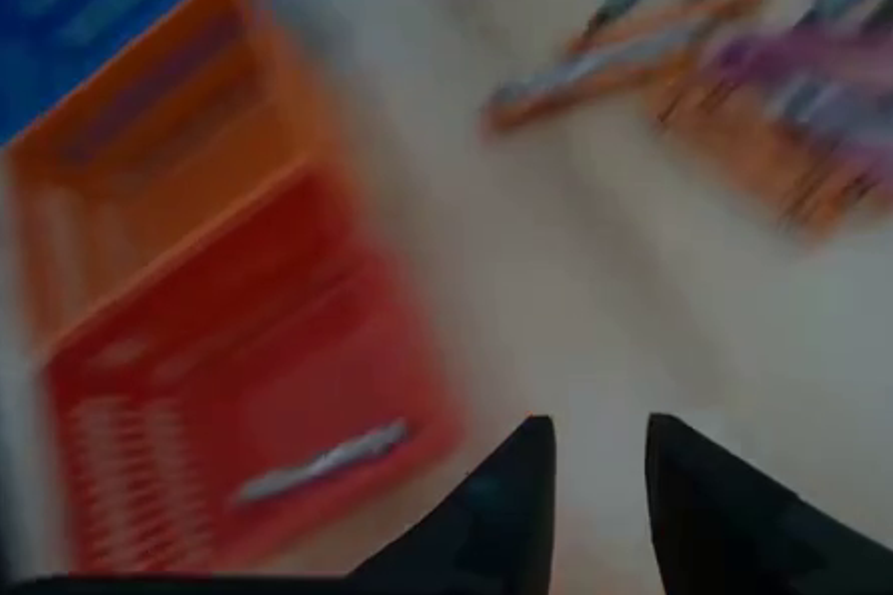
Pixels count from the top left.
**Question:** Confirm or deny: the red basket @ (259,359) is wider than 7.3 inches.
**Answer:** Nope

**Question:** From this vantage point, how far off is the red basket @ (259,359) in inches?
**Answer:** Around 11.4 inches.

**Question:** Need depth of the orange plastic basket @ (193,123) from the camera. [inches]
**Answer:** 12.7 inches from the camera.

